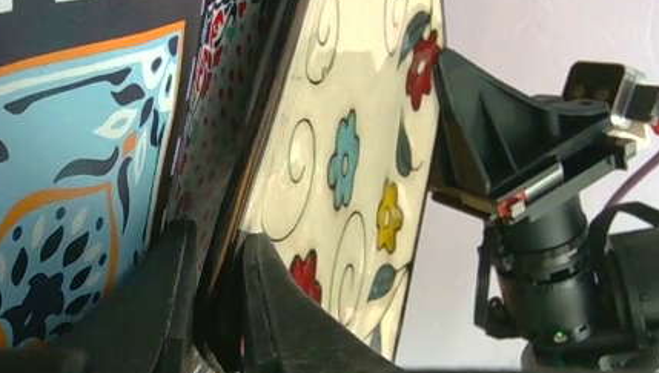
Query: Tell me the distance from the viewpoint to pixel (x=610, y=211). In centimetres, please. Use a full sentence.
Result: From the viewpoint of this photo, pixel (x=610, y=211) is 45 centimetres away.
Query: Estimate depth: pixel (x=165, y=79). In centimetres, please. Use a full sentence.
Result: In camera coordinates, pixel (x=165, y=79) has a depth of 11 centimetres.
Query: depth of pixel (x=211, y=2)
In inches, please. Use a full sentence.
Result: The estimated depth of pixel (x=211, y=2) from the camera is 5 inches.
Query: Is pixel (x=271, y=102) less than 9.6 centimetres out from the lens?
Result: no
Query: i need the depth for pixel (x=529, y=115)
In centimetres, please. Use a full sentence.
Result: Pixel (x=529, y=115) lies at roughly 39 centimetres from the camera.
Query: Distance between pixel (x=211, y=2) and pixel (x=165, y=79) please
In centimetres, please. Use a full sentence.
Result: Pixel (x=211, y=2) and pixel (x=165, y=79) sit about 3 centimetres from each other.
